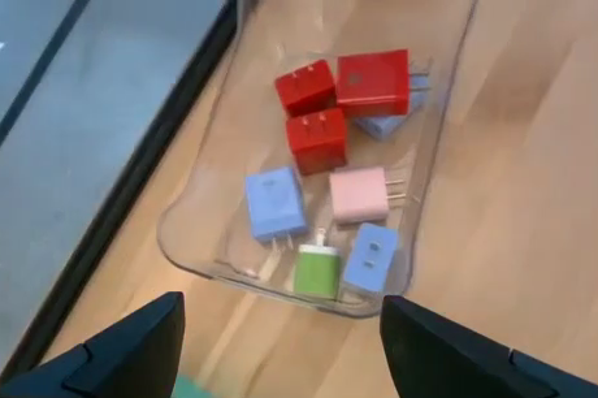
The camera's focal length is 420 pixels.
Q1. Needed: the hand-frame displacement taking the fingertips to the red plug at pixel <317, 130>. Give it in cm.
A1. 4.9 centimetres right, 2.2 centimetres up and 24.2 centimetres forward to reach the red plug at pixel <317, 130>.

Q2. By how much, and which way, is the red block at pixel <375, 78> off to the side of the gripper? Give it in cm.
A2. It comes to 9.3 centimetres right.

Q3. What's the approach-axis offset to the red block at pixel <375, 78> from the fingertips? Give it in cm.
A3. Looks like 25.5 centimetres.

